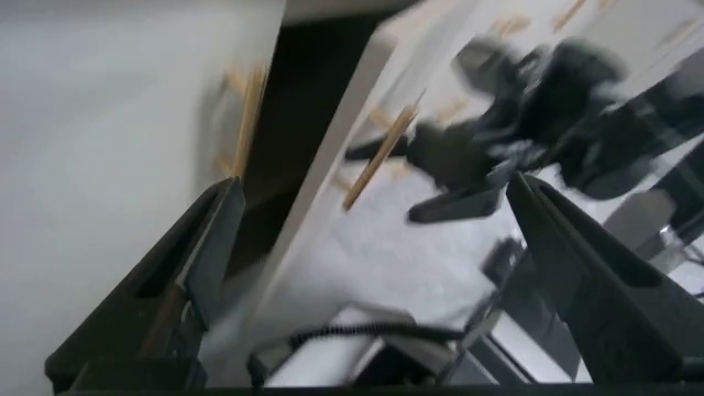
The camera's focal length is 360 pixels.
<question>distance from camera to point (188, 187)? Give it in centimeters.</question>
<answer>About 33.8 cm.</answer>
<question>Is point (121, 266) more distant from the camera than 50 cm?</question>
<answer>nope</answer>
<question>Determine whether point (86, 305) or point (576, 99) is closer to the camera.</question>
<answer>Point (576, 99) is closest.</answer>
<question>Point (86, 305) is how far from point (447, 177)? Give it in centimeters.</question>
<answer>37.7 cm</answer>
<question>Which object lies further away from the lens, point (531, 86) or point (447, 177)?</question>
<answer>That's point (447, 177).</answer>
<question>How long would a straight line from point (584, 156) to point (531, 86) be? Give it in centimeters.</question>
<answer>I get 9.0 cm.</answer>
